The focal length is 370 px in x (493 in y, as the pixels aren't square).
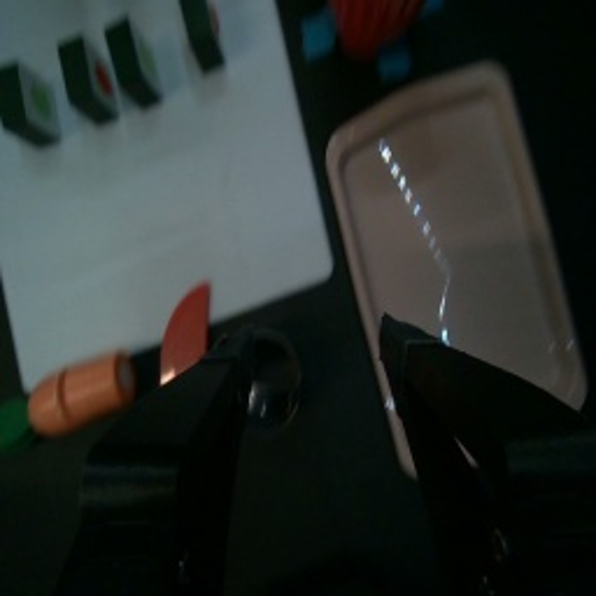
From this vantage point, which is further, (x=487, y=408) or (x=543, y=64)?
(x=543, y=64)

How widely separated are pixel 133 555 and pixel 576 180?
0.370 meters

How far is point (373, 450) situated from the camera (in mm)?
292

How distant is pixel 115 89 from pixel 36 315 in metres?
0.163

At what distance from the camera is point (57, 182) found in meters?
0.318

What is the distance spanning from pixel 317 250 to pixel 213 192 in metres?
0.098

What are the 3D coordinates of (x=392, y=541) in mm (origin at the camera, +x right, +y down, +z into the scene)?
(73, 144, 286)

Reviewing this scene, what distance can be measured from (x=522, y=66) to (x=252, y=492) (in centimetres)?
35.4

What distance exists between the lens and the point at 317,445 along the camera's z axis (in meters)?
0.294

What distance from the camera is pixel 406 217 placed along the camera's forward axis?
30.6cm

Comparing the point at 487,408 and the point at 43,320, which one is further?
the point at 43,320

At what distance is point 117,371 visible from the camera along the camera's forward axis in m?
0.280

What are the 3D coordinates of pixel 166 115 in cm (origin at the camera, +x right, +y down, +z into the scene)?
(-11.8, -12.1, 31.9)

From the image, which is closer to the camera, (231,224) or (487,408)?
(487,408)

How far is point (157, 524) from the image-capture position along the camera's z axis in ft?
0.229

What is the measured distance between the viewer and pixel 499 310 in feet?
0.975

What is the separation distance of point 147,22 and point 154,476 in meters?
0.352

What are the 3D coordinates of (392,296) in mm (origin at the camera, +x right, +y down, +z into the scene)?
(76, -1, 301)

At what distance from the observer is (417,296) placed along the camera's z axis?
11.86 inches

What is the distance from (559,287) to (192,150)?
32.0cm

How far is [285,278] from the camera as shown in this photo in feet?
1.001
